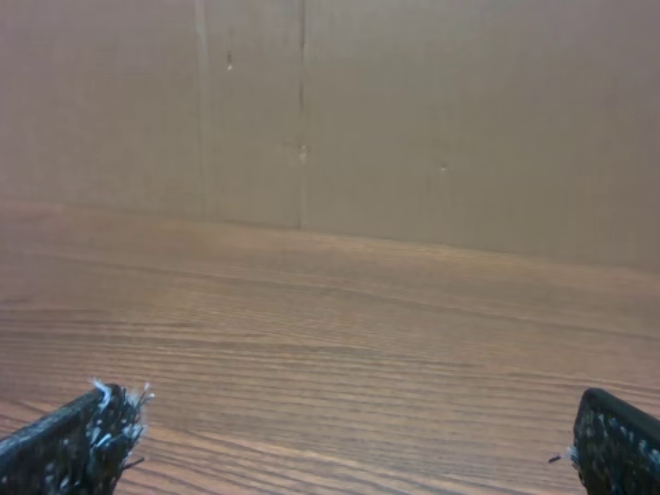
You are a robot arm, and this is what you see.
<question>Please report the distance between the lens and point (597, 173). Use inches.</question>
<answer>Roughly 22 inches.</answer>
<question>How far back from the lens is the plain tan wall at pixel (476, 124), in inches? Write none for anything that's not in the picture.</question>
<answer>It's about 22 inches away.</answer>
